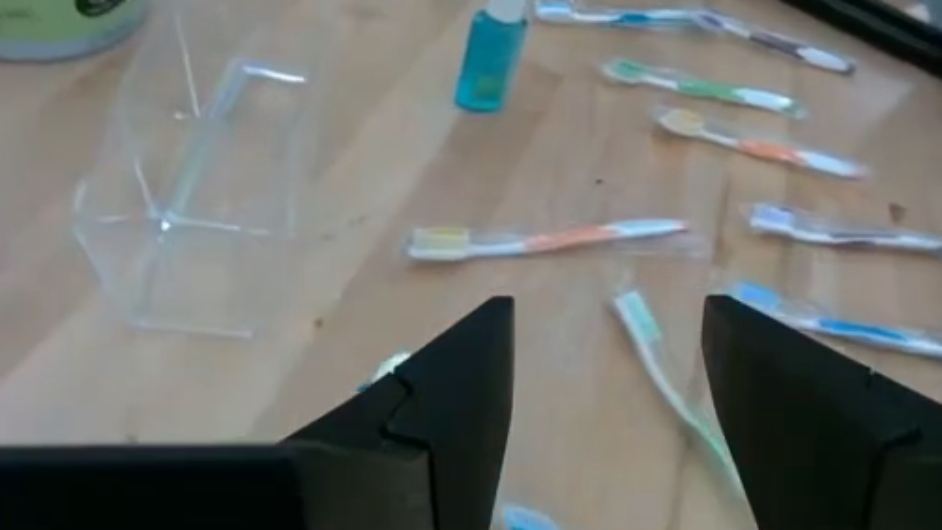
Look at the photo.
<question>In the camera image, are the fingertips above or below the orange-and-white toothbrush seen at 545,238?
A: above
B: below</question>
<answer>B</answer>
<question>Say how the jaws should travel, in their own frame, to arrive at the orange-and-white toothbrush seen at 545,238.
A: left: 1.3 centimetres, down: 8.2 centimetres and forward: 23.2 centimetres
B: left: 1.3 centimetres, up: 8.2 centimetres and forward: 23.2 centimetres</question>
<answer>A</answer>
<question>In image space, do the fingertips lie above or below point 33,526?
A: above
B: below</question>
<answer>A</answer>
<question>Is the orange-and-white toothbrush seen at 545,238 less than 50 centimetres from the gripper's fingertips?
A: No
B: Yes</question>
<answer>B</answer>
